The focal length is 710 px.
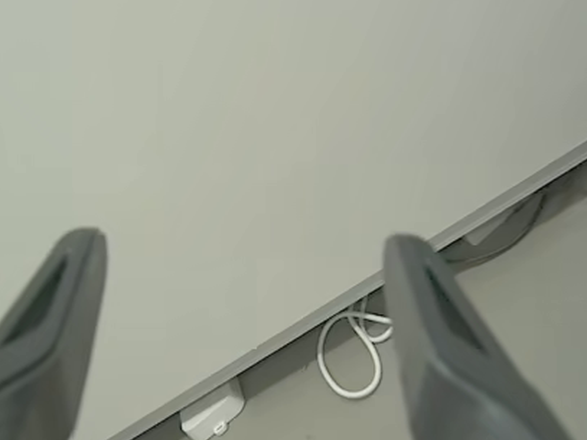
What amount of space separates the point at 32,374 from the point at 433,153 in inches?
28.55

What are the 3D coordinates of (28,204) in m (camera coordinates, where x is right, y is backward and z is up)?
(-0.304, -0.785, 0.018)

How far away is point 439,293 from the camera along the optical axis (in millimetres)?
95

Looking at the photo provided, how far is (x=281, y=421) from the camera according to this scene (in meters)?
0.910

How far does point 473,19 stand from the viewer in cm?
69.9

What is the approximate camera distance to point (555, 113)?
2.483 feet

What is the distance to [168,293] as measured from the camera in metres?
0.859

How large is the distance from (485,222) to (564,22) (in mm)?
260

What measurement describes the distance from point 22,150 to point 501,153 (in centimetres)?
52.1

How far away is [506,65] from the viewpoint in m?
0.726

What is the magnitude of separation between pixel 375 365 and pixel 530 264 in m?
0.215

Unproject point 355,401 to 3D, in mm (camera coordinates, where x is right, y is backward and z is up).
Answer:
(71, -843, -216)

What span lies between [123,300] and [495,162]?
0.466 meters

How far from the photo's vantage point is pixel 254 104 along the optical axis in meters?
0.734

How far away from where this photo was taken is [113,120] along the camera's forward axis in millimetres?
736

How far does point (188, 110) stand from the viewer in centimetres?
73.3

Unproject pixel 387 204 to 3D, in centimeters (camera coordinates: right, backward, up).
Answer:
(10.4, -80.7, 1.8)

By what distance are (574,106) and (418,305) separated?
2.395ft
